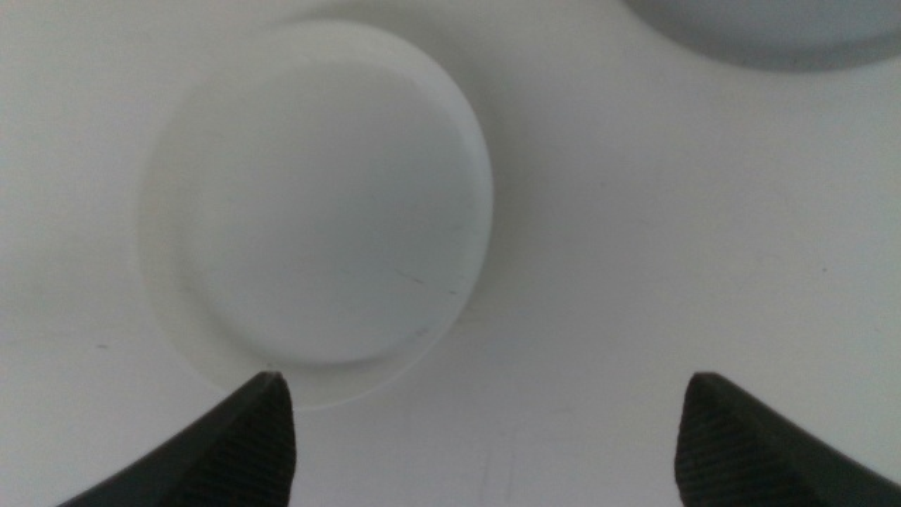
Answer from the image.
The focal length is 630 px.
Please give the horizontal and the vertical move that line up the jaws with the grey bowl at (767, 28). Roughly 13.1 centimeters to the right and 6.9 centimeters up.
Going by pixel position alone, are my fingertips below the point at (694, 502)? No.
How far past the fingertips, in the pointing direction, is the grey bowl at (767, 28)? Roughly 19.5 centimeters.
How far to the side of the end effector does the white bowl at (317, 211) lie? Looks like 7.3 centimeters to the left.
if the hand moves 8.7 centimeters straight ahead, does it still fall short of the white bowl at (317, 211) Yes.
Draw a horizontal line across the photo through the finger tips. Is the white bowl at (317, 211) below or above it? In the photo, the white bowl at (317, 211) is above the finger tips.
